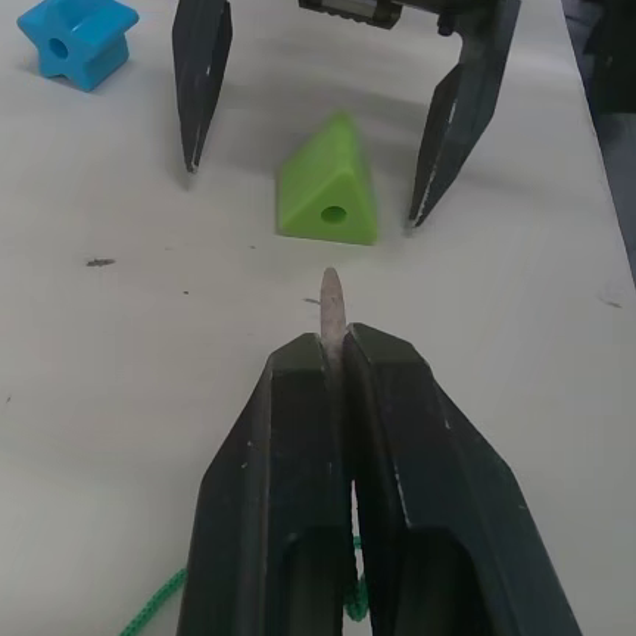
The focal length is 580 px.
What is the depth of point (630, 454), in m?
0.147
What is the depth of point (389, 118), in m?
0.226
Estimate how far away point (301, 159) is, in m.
0.185
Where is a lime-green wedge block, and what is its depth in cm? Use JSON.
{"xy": [323, 183], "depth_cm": 16.7}
